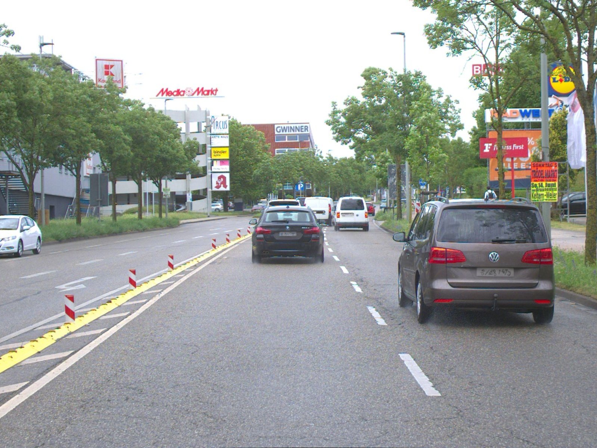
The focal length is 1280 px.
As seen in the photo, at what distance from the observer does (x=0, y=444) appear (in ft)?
27.5

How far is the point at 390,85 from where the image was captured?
7062 cm

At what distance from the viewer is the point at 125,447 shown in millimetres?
8316

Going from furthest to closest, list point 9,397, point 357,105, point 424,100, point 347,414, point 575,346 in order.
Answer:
point 357,105, point 424,100, point 575,346, point 9,397, point 347,414

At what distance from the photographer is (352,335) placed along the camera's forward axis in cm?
1514

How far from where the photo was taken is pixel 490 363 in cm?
1258

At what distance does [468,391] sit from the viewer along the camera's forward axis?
10.7 metres

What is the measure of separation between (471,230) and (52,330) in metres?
5.36

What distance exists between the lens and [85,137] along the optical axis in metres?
66.0

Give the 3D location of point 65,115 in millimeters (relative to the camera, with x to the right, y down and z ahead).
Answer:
(-11261, -5189, 61920)

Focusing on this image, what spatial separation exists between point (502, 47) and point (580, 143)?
93.1ft

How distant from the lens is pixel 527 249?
602 inches

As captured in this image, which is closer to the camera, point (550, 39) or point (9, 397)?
point (9, 397)

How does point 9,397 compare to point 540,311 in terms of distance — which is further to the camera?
point 540,311

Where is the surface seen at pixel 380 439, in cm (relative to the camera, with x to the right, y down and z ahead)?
(54, 142, 846)

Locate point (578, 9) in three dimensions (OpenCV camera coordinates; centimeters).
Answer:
(571, -434, 2597)

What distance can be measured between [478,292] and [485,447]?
23.1 feet

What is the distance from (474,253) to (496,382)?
4.00m

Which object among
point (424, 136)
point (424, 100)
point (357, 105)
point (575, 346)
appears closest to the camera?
point (575, 346)

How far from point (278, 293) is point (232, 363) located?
932cm

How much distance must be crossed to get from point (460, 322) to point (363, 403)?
555cm

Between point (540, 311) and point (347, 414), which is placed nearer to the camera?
point (347, 414)

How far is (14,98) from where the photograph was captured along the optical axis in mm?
52433
